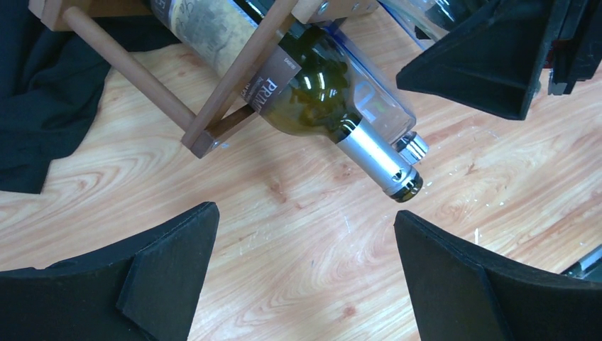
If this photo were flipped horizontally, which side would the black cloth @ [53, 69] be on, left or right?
Right
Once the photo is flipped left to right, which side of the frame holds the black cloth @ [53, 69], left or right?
Right
